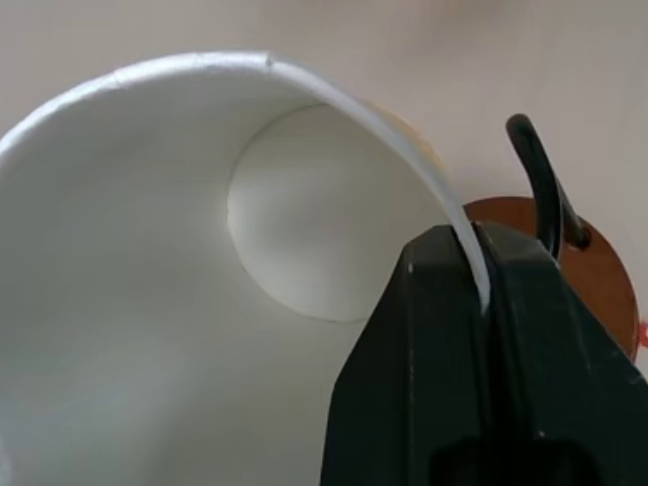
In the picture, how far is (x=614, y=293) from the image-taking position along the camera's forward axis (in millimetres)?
247

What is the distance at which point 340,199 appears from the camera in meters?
0.149

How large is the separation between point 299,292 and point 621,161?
17.4 cm

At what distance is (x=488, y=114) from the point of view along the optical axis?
0.302 meters

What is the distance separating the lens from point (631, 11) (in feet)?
0.936

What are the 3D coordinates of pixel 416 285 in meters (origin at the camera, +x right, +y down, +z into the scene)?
(0.010, 0.004, 0.073)

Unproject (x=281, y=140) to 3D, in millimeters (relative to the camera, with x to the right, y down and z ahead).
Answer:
(-9, -22, 149)

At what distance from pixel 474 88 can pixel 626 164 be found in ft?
0.258

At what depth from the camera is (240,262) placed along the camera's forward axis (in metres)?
0.163

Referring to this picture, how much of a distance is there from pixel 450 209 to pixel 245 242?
0.090 meters

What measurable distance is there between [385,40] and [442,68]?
0.037 metres

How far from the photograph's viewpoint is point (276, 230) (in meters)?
0.159

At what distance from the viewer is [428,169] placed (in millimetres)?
78

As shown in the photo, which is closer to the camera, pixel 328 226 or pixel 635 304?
pixel 328 226

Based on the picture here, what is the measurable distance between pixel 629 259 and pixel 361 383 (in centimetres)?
22.3

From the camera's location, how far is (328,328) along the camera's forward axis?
158mm

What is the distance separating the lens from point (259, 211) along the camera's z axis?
0.158m

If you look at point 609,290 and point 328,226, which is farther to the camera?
point 609,290

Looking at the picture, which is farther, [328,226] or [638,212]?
[638,212]

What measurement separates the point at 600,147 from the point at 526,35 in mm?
67

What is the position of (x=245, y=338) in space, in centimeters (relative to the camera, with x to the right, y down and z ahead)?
(-1.6, 2.1, 15.2)
